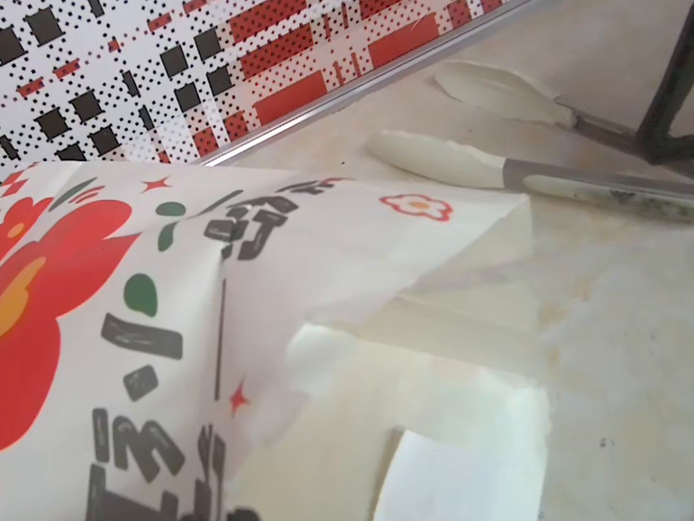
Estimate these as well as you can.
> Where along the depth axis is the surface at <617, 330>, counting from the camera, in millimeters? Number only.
304
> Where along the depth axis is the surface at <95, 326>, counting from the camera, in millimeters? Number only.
139
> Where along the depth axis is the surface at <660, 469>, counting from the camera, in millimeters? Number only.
263
